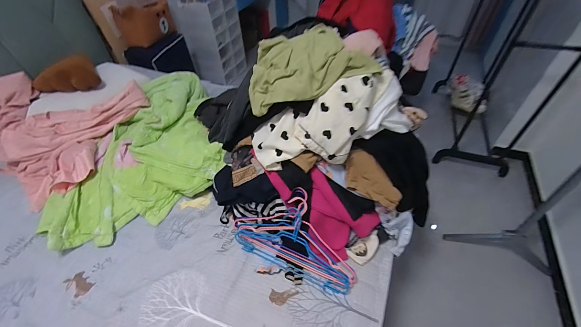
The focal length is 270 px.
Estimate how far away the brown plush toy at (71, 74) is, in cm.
129.3
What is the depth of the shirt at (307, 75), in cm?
74.5
